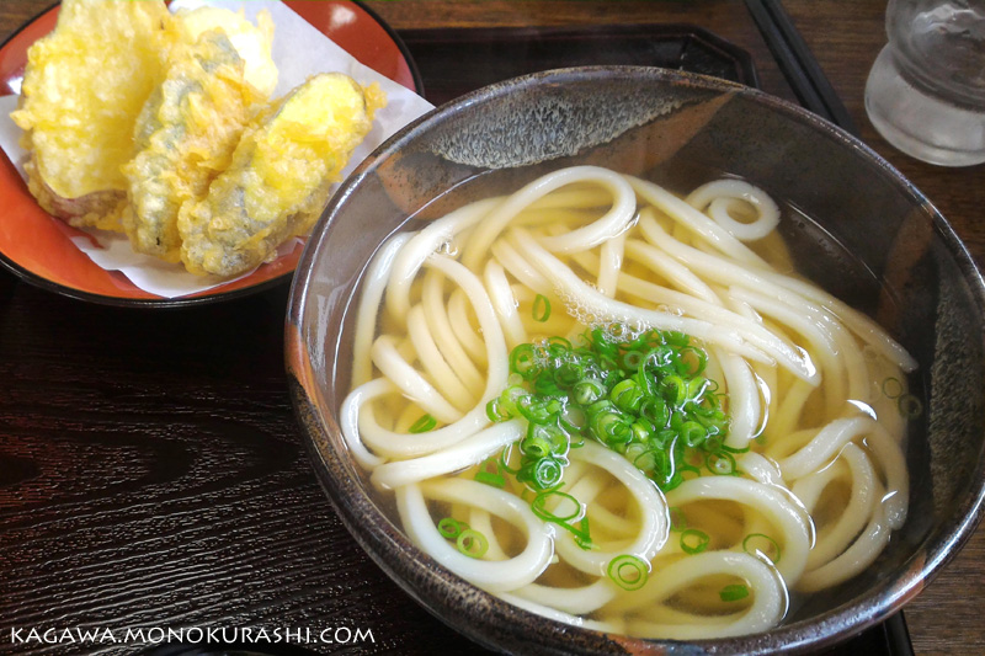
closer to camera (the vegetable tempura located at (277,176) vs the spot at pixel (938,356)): spot at pixel (938,356)
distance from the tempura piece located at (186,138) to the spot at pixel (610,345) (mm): 158
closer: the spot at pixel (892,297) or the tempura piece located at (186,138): spot at pixel (892,297)
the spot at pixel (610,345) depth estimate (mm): 264
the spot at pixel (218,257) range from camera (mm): 312
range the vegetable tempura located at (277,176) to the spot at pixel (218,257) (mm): 32
